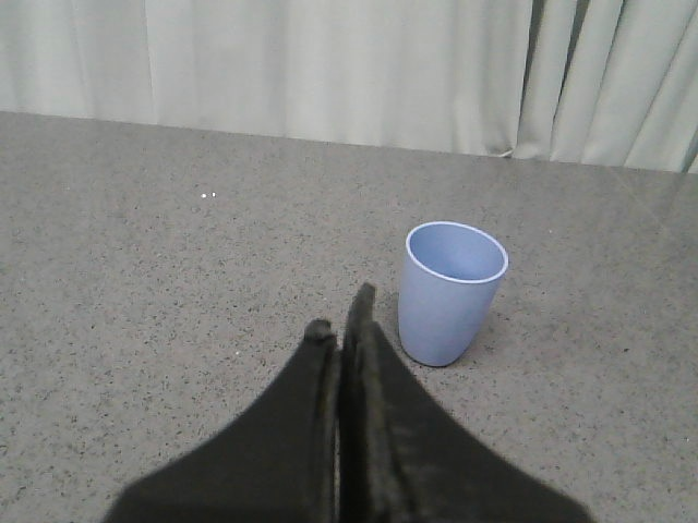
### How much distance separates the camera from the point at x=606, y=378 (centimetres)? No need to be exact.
46 centimetres, roughly.

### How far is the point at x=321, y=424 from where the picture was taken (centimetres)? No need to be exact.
That's 8 centimetres.

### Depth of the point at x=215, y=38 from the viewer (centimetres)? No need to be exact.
70 centimetres or so.

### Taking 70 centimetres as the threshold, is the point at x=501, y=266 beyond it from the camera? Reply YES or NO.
NO

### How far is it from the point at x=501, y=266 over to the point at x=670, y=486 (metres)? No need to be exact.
0.19 metres or so.

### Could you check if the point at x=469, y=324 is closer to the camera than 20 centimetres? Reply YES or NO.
NO

